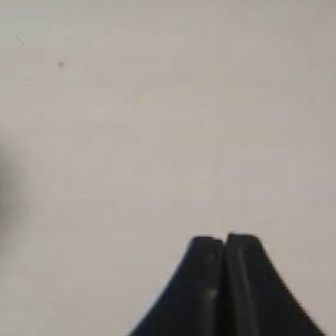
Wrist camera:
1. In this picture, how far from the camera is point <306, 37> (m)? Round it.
0.57m
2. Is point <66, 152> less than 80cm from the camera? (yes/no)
Yes
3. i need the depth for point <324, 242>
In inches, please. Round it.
14in
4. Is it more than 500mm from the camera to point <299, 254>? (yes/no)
No
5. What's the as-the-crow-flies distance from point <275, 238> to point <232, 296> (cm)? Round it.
28cm
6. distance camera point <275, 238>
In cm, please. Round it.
37cm
